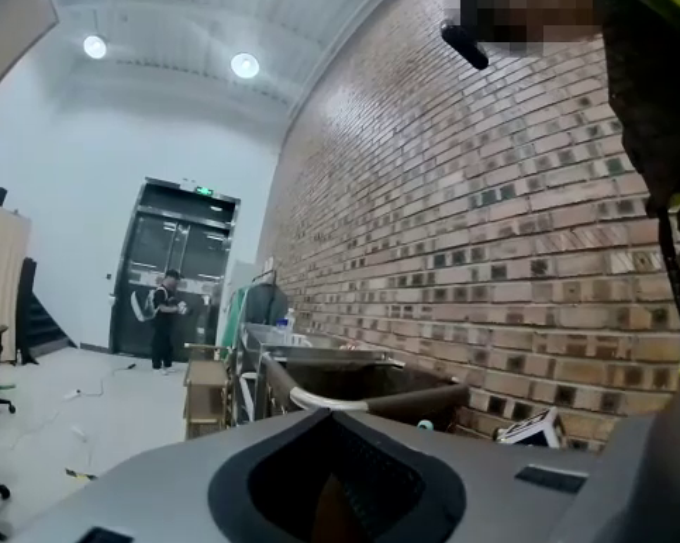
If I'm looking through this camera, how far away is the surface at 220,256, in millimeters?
3834
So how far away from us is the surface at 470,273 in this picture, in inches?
23.9
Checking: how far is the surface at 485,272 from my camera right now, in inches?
22.4
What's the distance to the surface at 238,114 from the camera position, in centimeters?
405.1
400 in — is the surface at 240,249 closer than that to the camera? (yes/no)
Yes
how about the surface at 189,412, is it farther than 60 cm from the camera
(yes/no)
Yes
